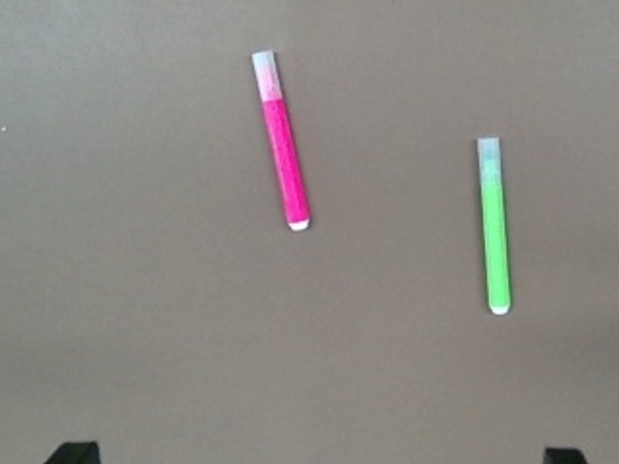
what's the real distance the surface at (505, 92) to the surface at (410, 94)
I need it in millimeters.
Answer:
My estimate is 70 mm.
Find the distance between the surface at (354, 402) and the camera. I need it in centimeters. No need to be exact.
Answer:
The surface at (354, 402) sits about 60 cm away.
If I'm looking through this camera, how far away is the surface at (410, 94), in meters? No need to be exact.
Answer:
Approximately 0.54 m.
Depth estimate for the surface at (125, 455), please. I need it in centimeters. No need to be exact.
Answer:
63 cm.
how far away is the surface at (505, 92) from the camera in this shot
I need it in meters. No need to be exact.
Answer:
Maybe 0.54 m.
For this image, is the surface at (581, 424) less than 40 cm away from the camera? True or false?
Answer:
False
